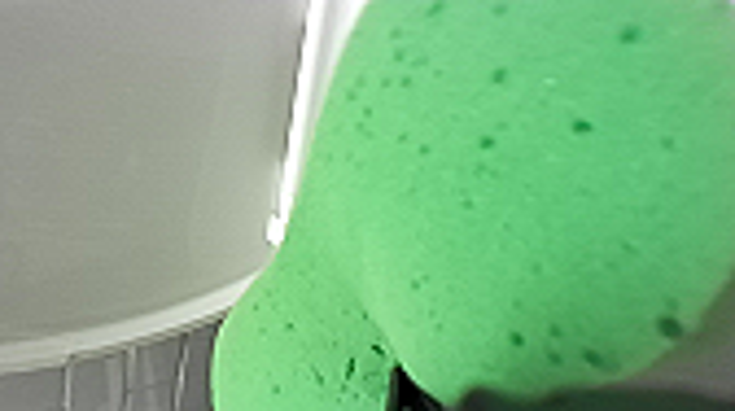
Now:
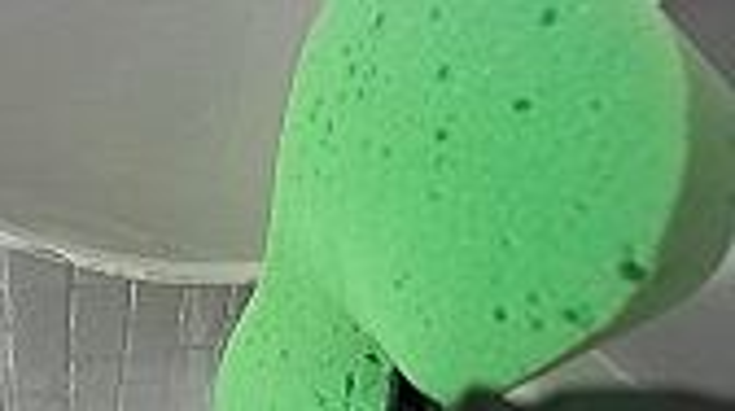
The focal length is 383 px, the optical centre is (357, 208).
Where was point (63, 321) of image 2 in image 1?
out of view
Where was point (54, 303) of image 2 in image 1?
out of view
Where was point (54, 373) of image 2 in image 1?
out of view
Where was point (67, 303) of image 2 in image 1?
out of view
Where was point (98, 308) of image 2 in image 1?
out of view
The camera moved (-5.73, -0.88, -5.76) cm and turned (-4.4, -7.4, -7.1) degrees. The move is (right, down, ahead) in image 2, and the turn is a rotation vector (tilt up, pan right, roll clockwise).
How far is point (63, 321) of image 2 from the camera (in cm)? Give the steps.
In image 1: out of view, so can't triangulate
Estimated depth ≈ 59.2 cm
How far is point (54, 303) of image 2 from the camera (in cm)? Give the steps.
In image 1: out of view, so can't triangulate
Estimated depth ≈ 57.3 cm
